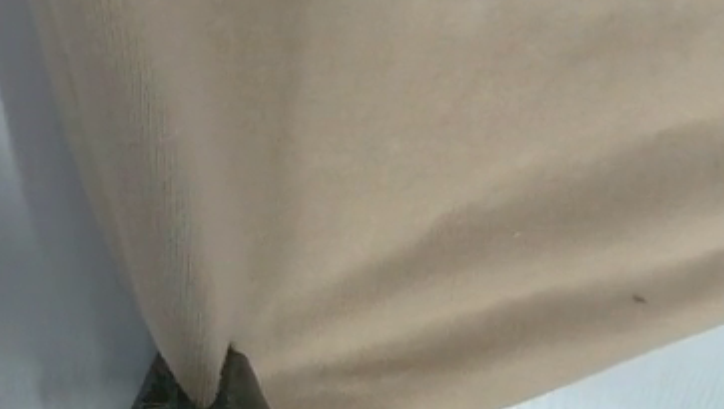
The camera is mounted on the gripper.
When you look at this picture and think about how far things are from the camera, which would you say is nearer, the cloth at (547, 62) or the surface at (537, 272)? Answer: It's the cloth at (547, 62).
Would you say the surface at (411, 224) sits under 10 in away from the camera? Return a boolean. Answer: true
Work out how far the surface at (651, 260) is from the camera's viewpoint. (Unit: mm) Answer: Roughly 200 mm.
